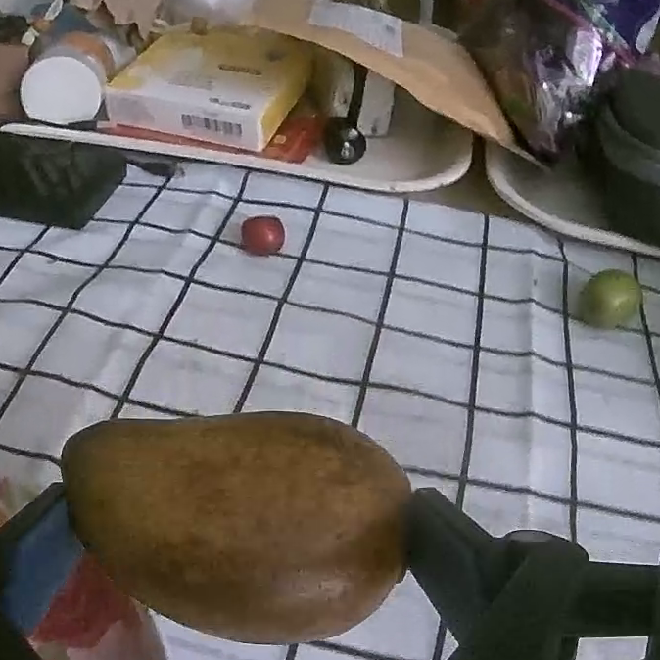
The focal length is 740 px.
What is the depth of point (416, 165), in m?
0.434
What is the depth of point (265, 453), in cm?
13.2
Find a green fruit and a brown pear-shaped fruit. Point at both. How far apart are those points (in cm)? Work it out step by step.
Green fruit: at (610, 301), depth: about 32.6 cm
Brown pear-shaped fruit: at (246, 527), depth: about 12.2 cm
Gap in the image plane: about 18.3 cm
Depth gap = 32.6 - 12.2 = 20.4 cm
Distance = sqrt(gap in the image plane^2 + depth gap^2) = sqrt(18.3^2 + 20.4^2) = 27.4 cm
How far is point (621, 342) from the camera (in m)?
0.331
